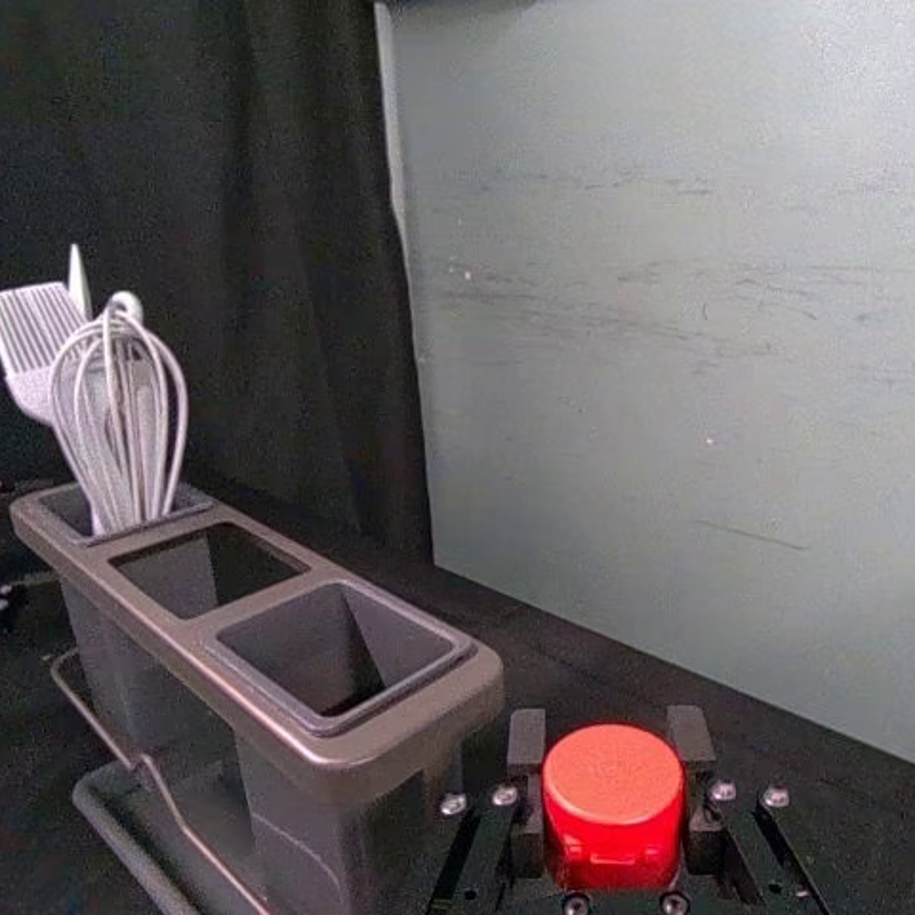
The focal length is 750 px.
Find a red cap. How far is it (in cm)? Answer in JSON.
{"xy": [612, 790], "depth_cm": 12.8}
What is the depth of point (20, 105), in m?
0.68
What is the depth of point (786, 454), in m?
0.71
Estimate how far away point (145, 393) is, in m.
0.28
